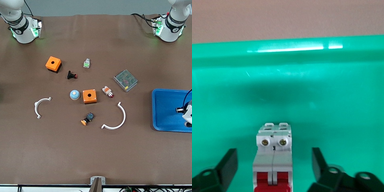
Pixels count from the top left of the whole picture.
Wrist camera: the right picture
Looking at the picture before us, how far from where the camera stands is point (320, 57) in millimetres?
175

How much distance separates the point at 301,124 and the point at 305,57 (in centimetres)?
8.2

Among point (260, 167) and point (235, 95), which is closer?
point (260, 167)

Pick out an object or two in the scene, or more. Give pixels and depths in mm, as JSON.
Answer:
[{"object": "circuit breaker", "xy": [274, 158], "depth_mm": 143}]

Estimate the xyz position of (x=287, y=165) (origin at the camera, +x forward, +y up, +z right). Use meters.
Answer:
(0.134, -0.061, -0.001)

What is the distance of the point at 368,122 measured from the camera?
0.641 feet

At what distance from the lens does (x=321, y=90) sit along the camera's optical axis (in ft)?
0.622

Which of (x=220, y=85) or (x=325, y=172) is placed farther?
(x=220, y=85)

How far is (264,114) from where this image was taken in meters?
0.193

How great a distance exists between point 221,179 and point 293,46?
0.428 feet

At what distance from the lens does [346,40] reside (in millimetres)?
154

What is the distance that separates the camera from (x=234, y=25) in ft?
0.585

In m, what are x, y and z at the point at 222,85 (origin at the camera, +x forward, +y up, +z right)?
(0.188, 0.013, -0.080)

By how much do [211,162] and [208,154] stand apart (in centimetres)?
1.2

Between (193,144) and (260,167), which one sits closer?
(260,167)

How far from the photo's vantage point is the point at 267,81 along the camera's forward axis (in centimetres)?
18.8

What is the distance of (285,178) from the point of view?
0.437 feet

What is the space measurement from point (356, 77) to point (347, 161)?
10.9 cm
